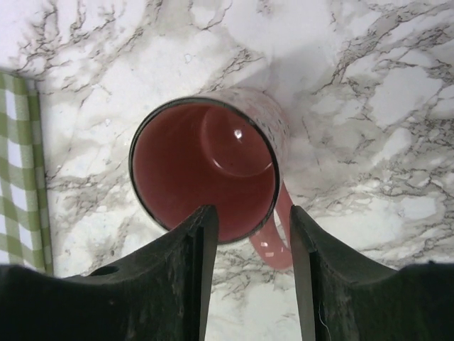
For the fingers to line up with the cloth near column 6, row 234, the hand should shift 11 inches left.
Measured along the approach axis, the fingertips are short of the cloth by 4 inches.
